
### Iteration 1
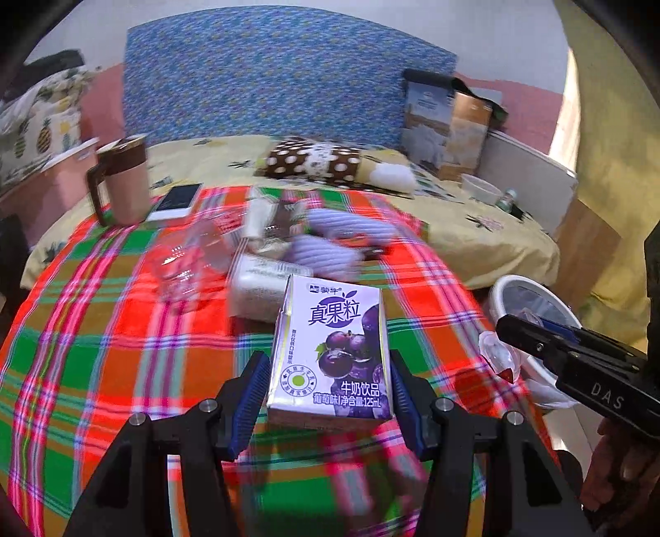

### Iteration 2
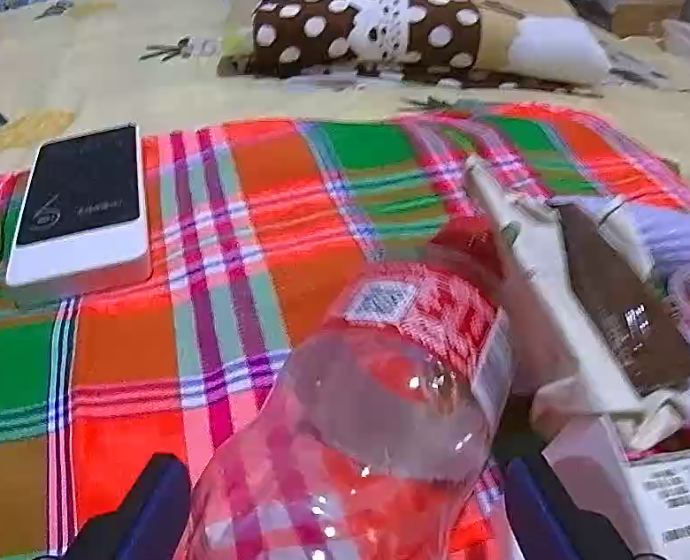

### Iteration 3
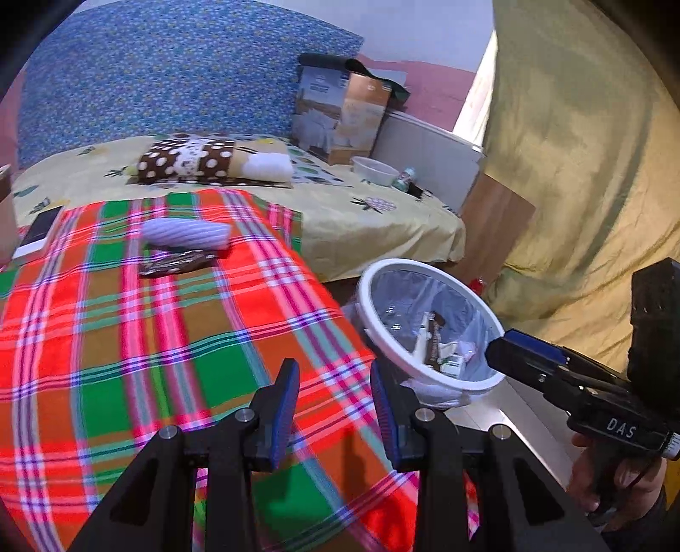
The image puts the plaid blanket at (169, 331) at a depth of 19 cm.
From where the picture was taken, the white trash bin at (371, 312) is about 29 cm away.
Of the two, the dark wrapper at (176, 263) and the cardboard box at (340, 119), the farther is the cardboard box.
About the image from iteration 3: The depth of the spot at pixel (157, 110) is 78 cm.
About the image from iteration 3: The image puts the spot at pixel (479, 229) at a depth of 98 cm.
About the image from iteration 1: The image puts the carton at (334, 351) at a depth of 10 cm.
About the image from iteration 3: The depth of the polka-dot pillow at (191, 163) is 56 cm.
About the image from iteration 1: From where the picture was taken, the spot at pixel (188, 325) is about 19 cm away.
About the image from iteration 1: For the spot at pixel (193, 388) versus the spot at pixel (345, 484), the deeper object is the spot at pixel (193, 388).
